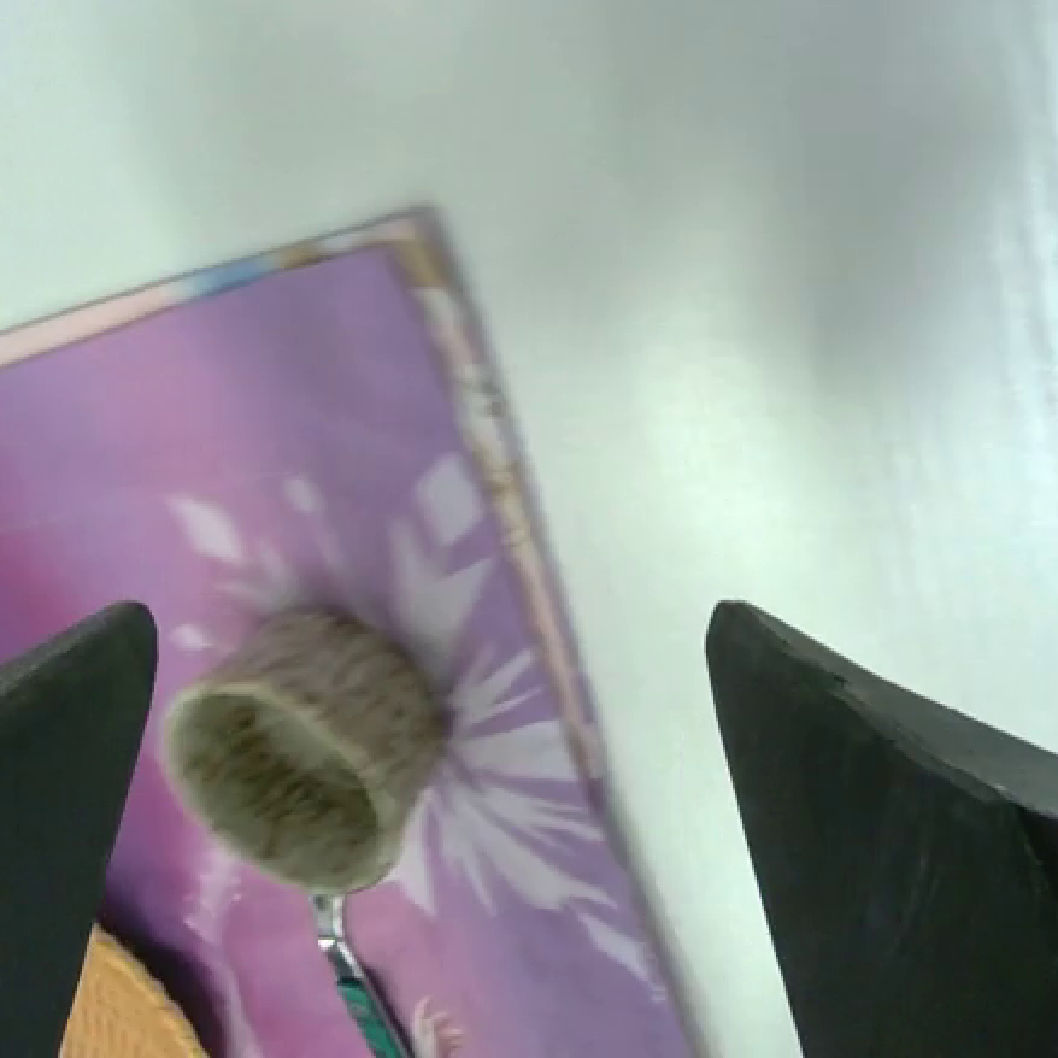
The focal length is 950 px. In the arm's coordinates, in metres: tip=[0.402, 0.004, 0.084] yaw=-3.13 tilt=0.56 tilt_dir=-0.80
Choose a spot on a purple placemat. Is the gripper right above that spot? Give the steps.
Purple placemat: pixel (251, 449)
Going straight down, the gripper lands at: (561, 444)
Gap right in the image ~ -0.081 m
Gap up in the image ~ -0.017 m
Image right, in the arm's axes = (cos(yaw), sin(yaw)) = (cos(-3.13), sin(-3.13)) = (-1.000, -0.012)
Image up, in the arm's axes = (-sin(yaw), cos(yaw)) = (0.012, -1.000)
Move = gap right * image right + gap up * image up = -0.081 * (-1.000, -0.012) + (-0.017) * (0.012, -1.000) = (0.081, 0.018) m
Target = tip + move = (0.402, 0.004) + (0.081, 0.018) = (0.483, 0.022) m
Length of the move = sqrt(0.081**2 + 0.018**2) = 0.083 m
Lined up (within 0.02 m)? 0.083 >= 0.02, so no
